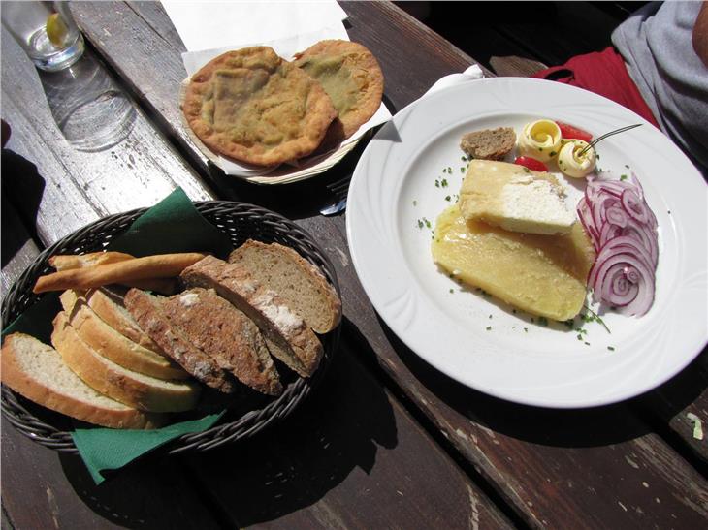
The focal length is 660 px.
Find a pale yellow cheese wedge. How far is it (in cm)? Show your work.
Position in the image: (516, 265)
Opposite edges: (434, 237), (584, 284)
Apparent size = sqrt((584 - 434)**2 + (284 - 237)**2) = 157 px
Physical size ~ 12.6 cm
Distance = focal length * physical size / apparent size = 660 * 12.6 / 157 = 53.0 cm
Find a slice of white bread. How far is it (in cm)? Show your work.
Position in the image: (119, 375)
Opposite edges: (51, 340), (191, 408)
Apparent size = sqrt((191 - 51)**2 + (408 - 340)**2) = 156 px
Physical size ~ 10.0 cm
Distance = focal length * physical size / apparent size = 660 * 10.0 / 156 = 42.3 cm
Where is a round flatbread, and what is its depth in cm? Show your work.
Position in the image: (256, 107)
Opposite edges: (186, 91), (330, 122)
Apparent size = sqrt((330 - 186)**2 + (122 - 91)**2) = 147 px
Physical size ~ 13.1 cm
Distance = focal length * physical size / apparent size = 660 * 13.1 / 147 = 58.8 cm
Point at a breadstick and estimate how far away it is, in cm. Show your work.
Position in the image: (118, 271)
Opposite edges: (35, 285), (204, 256)
Apparent size = sqrt((204 - 35)**2 + (285 - 256)**2) = 171 px
Physical size ~ 11.5 cm
Distance = focal length * physical size / apparent size = 660 * 11.5 / 171 = 44.4 cm
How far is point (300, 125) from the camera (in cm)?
58.2
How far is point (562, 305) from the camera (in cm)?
50.9
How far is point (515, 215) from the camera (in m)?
0.525
